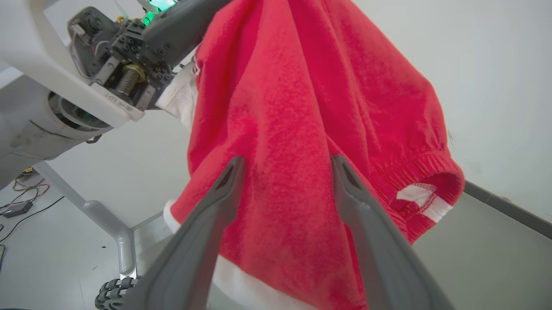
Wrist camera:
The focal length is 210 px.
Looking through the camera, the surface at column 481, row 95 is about 51.9 cm away.
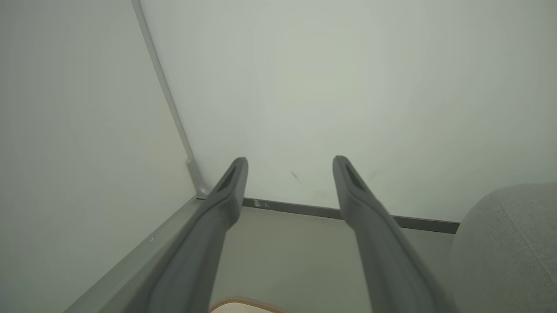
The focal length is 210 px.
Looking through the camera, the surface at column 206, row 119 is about 85.5 cm away.
